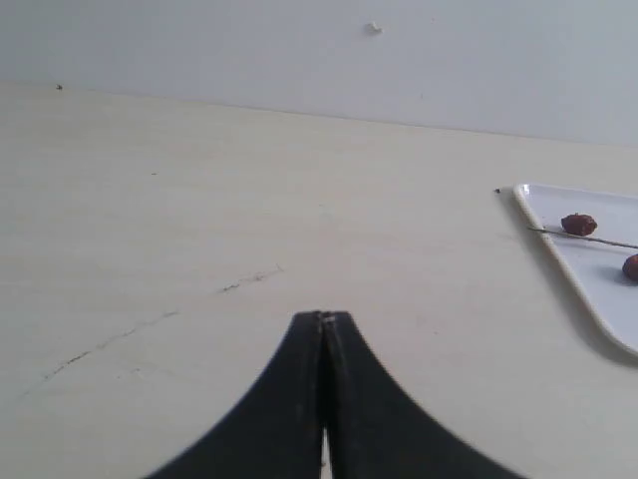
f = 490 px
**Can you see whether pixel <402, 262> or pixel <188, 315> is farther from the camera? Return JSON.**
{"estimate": "pixel <402, 262>"}

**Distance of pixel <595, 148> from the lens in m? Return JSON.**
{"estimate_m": 0.741}

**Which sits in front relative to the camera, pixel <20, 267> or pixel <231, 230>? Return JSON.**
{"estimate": "pixel <20, 267>"}

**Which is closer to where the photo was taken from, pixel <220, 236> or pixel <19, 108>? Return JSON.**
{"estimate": "pixel <220, 236>"}

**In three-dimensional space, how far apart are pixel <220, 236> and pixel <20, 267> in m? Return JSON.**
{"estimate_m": 0.153}

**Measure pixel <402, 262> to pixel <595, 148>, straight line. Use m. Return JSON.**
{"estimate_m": 0.475}

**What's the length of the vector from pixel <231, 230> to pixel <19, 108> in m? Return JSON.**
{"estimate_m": 0.332}

